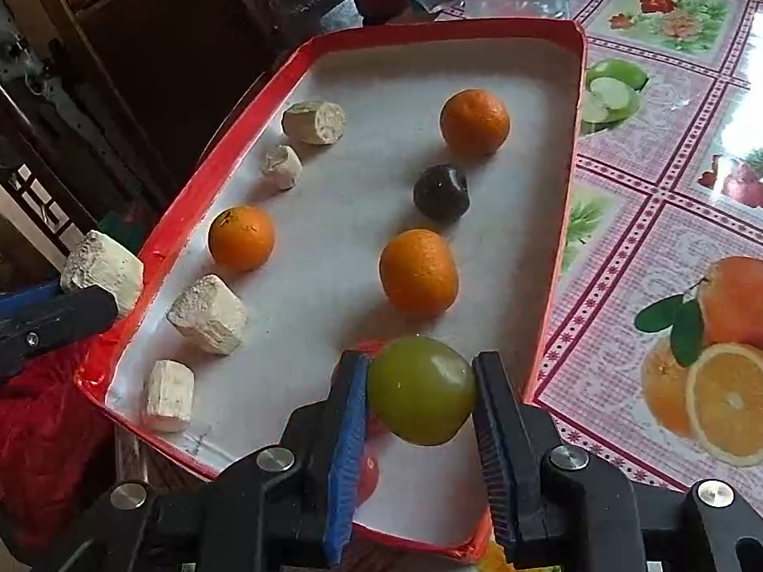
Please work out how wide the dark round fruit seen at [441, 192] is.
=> 1.1 inches
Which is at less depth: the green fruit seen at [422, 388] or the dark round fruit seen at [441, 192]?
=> The green fruit
